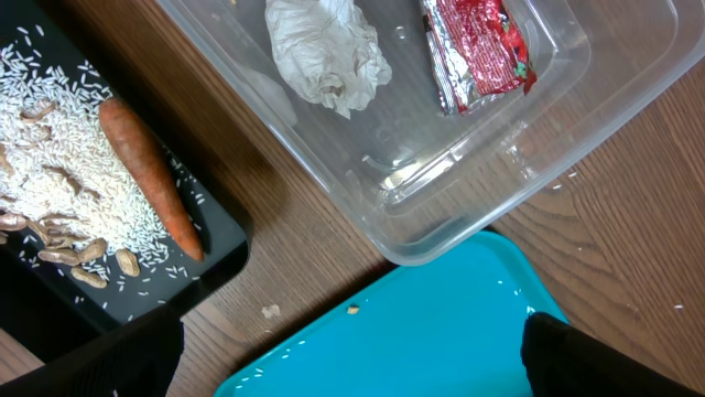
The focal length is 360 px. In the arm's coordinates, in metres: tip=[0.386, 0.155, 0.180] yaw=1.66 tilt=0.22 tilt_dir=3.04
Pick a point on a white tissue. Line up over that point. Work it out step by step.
White tissue: at (328, 60)
Where the gripper would land: (343, 188)
Error right in the image ≈ -0.009 m
Error up in the image ≈ 0.085 m
Image right, in the arm's axes = (cos(yaw), sin(yaw)) = (cos(1.66), sin(1.66)) = (-0.089, 0.996)
Image up, in the arm's axes = (-sin(yaw), cos(yaw)) = (-0.996, -0.089)
Move = error right × image right + error up × image up = -0.009 × (-0.089, 0.996) + 0.085 × (-0.996, -0.089) = (-0.084, -0.017) m
Goal = tip + move = (0.386, 0.155) + (-0.084, -0.017) = (0.302, 0.138) m
Distance to move = √((-0.084)² + (-0.017)²) = 0.086 m
Lined up before the move (within 0.02 m)? 0.086 ≥ 0.02, so no
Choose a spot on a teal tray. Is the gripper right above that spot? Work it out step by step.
Teal tray: at (430, 340)
Where the gripper would land: (343, 188)
Error right in the image ≈ 0.075 m
Error up in the image ≈ -0.134 m
Image right, in the arm's axes = (cos(yaw), sin(yaw)) = (cos(1.66), sin(1.66)) = (-0.089, 0.996)
Image up, in the arm's axes = (-sin(yaw), cos(yaw)) = (-0.996, -0.089)
Move = error right × image right + error up × image up = 0.075 × (-0.089, 0.996) + (-0.134) × (-0.996, -0.089) = (0.127, 0.087) m
Goal = tip + move = (0.386, 0.155) + (0.127, 0.087) = (0.513, 0.242) m
Distance to move = √(0.127² + 0.087²) = 0.154 m
Lined up (within 0.02 m)? 0.154 ≥ 0.02, so no
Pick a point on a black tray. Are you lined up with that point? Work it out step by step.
Black tray: at (52, 323)
Where the gripper would land: (343, 188)
Error right in the image ≈ -0.228 m
Error up in the image ≈ -0.106 m
Image right, in the arm's axes = (cos(yaw), sin(yaw)) = (cos(1.66), sin(1.66)) = (-0.089, 0.996)
Image up, in the arm's axes = (-sin(yaw), cos(yaw)) = (-0.996, -0.089)
Move = error right × image right + error up × image up = -0.228 × (-0.089, 0.996) + (-0.106) × (-0.996, -0.089) = (0.126, -0.218) m
Goal = tip + move = (0.386, 0.155) + (0.126, -0.218) = (0.512, -0.063) m
Distance to move = √(0.126² + (-0.218)²) = 0.252 m
Lined up (within 0.02 m)? 0.252 ≥ 0.02, so no
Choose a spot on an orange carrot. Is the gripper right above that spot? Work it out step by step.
Orange carrot: at (133, 142)
Where the gripper would land: (343, 188)
Error right in the image ≈ -0.138 m
Error up in the image ≈ 0.035 m
Image right, in the arm's axes = (cos(yaw), sin(yaw)) = (cos(1.66), sin(1.66)) = (-0.089, 0.996)
Image up, in the arm's axes = (-sin(yaw), cos(yaw)) = (-0.996, -0.089)
Move = error right × image right + error up × image up = -0.138 × (-0.089, 0.996) + 0.035 × (-0.996, -0.089) = (-0.023, -0.141) m
Goal = tip + move = (0.386, 0.155) + (-0.023, -0.141) = (0.363, 0.014) m
Distance to move = √((-0.023)² + (-0.141)²) = 0.143 m
Lined up (within 0.02 m)? 0.143 ≥ 0.02, so no
